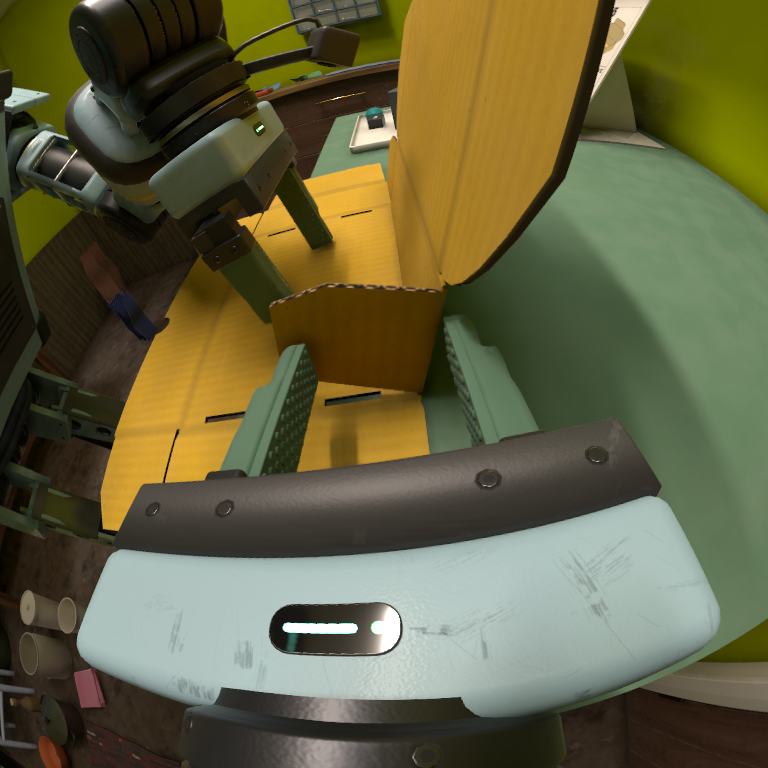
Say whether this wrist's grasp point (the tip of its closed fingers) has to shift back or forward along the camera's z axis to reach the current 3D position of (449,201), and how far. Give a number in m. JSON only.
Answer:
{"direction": "back", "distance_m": 0.036}

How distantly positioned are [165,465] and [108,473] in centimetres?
5.6

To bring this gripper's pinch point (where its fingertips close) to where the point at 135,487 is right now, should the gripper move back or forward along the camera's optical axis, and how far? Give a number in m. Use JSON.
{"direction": "forward", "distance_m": 0.027}

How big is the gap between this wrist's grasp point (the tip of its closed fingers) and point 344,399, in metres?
0.051

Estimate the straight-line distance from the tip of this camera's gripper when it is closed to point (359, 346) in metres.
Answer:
0.010

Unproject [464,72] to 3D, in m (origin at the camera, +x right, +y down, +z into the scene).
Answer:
(0.027, -0.103, 0.087)

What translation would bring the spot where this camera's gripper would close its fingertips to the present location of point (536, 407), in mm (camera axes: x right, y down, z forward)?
(78, 26, 16)

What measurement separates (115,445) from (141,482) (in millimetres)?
49

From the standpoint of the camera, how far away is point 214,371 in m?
0.225

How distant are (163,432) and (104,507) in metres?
0.066

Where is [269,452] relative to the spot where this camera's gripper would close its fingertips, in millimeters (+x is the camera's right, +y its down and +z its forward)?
(-30, 34, -54)

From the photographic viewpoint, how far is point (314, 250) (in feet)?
0.962

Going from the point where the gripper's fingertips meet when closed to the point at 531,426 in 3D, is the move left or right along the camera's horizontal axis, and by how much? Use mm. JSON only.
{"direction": "right", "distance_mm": 39}

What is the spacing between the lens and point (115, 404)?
570 mm

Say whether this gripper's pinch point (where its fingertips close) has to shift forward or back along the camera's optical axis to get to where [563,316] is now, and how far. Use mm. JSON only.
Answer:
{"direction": "forward", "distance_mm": 48}

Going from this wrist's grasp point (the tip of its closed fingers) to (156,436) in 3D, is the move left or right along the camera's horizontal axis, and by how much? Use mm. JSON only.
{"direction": "left", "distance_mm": 144}

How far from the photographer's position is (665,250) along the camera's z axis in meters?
0.223

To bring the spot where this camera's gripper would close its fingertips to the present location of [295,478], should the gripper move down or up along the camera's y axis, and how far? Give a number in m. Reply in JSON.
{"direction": "down", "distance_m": 0.033}

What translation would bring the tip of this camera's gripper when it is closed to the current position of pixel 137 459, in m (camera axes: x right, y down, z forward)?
(-0.156, 0.063, 0.040)

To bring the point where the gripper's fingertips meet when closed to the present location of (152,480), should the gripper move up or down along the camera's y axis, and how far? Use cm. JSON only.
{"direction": "down", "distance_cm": 7.2}
